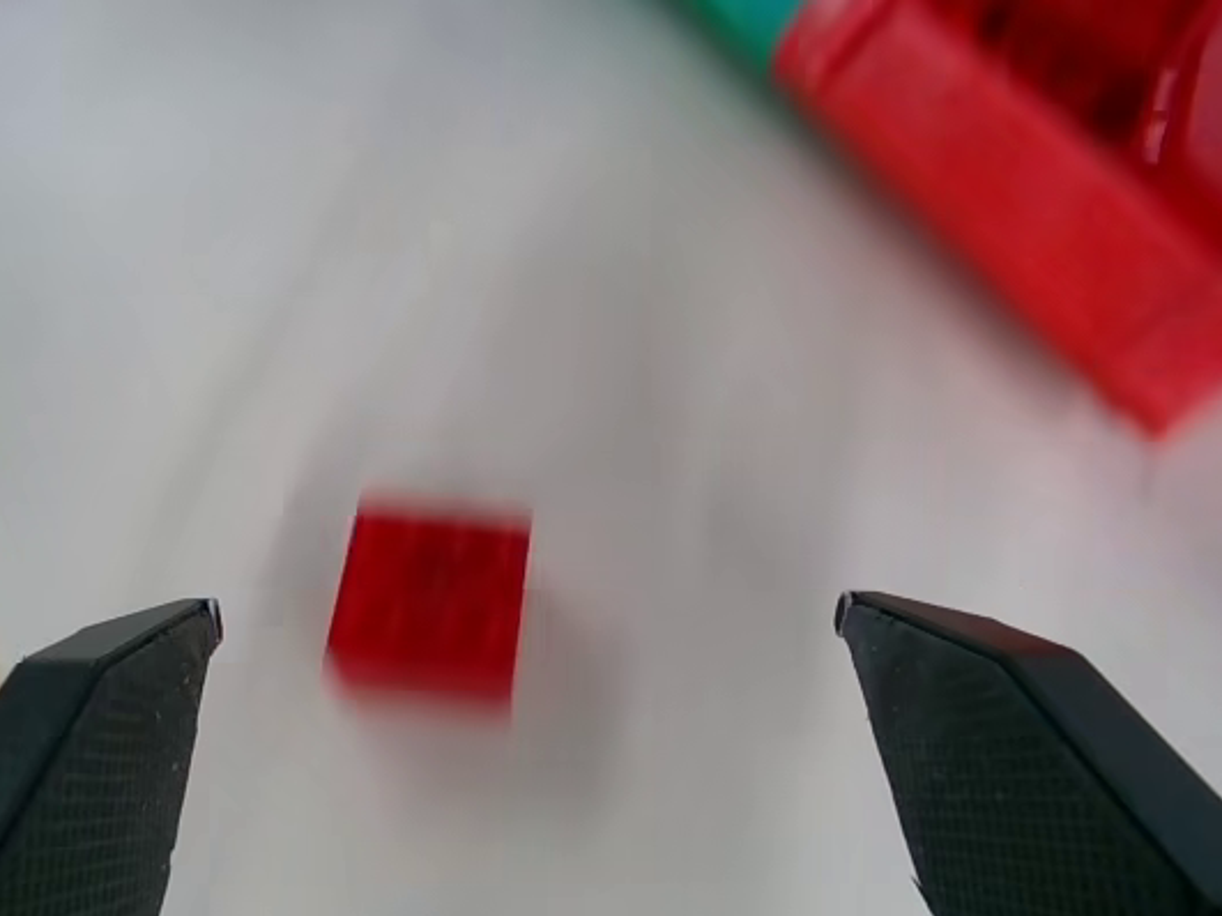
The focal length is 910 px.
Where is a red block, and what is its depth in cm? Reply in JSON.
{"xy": [429, 604], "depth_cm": 15.3}
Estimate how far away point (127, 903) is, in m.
0.076
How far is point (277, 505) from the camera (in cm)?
19.1
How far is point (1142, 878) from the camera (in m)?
0.059
